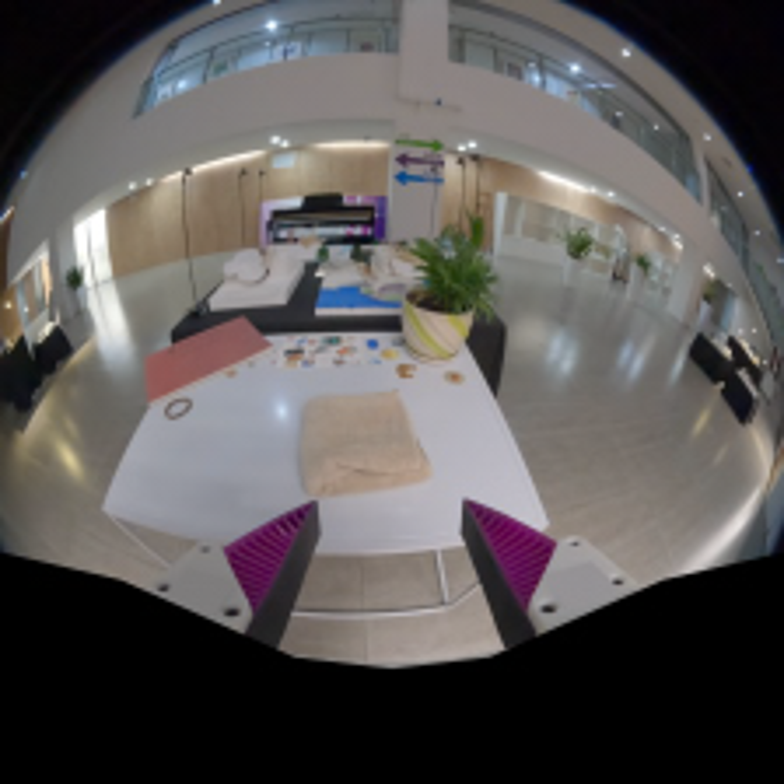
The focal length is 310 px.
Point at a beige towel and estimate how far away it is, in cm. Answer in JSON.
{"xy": [348, 442], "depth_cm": 51.5}
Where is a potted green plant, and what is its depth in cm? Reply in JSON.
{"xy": [460, 278], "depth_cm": 61.8}
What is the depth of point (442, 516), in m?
0.437
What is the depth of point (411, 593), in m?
0.978
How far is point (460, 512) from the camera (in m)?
0.442
